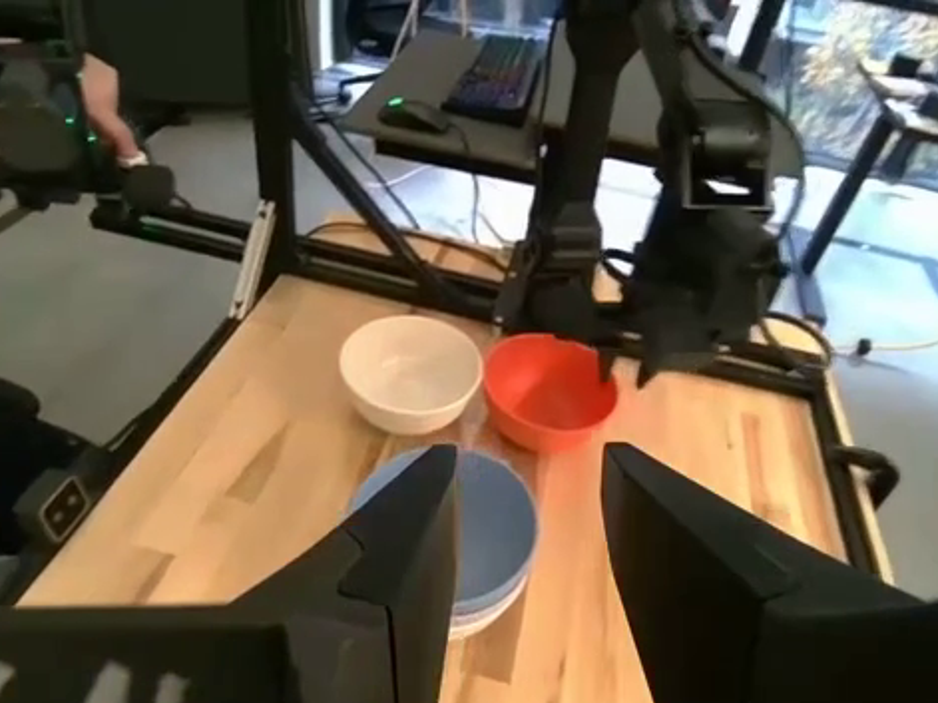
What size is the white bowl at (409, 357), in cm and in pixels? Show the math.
Actual span ≈ 14.8 cm
Edges: (341, 375), (480, 375)
Apparent span = 480 - 341 = 139 px
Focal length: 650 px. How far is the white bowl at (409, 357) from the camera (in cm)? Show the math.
Distance from the camera = focal length · actual span / apparent span = 650 · 14.8 / 139 = 69.2 cm
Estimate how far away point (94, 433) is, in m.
1.703
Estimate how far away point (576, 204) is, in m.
0.757
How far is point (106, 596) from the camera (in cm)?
53.7
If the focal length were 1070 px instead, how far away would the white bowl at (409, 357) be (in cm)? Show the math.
Distance from the camera = focal length · actual span / apparent span = 1070 · 14.8 / 139 = 113.9 cm
